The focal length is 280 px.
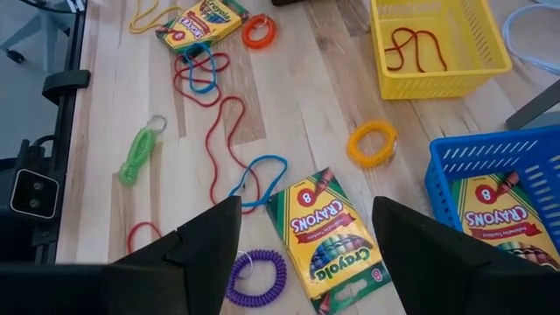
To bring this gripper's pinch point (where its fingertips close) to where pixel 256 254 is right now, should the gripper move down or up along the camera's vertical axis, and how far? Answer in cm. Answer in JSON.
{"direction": "down", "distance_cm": 6.9}

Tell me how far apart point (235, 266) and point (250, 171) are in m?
0.095

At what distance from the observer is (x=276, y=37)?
0.377m

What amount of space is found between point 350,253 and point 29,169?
0.324 meters

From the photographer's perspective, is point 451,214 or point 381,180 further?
point 381,180

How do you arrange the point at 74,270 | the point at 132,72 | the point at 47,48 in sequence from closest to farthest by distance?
the point at 74,270 → the point at 132,72 → the point at 47,48

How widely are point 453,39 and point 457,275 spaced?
1.190ft

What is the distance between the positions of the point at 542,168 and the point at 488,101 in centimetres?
9.6

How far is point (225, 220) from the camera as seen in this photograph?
8.4 cm

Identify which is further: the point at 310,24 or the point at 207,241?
the point at 310,24

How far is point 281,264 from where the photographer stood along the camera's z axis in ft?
0.837

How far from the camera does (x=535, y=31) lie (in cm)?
33.8

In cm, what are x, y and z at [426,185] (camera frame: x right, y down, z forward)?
(14.0, 2.5, 26.9)

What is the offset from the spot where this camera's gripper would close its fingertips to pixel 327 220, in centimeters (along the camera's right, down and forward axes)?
(3.3, 3.7, 15.1)

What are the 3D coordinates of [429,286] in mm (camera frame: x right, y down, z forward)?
(38, 32, 72)

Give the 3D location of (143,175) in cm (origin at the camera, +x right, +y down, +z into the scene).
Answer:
(-15.0, 1.8, 31.2)

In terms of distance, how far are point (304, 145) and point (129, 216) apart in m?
0.198

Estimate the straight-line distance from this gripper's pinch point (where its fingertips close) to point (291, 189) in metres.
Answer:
0.168

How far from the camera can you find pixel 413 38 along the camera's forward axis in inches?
13.76

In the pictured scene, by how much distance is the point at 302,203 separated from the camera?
0.270 meters

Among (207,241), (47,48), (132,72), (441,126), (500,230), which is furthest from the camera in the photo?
(47,48)

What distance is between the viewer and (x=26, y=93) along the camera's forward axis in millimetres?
1571

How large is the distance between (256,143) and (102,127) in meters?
0.194

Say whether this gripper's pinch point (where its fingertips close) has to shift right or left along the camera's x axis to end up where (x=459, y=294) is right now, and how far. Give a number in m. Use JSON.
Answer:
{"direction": "right", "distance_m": 0.029}

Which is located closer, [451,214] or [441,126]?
[451,214]

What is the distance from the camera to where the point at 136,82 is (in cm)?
36.8

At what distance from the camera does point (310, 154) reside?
30.2cm
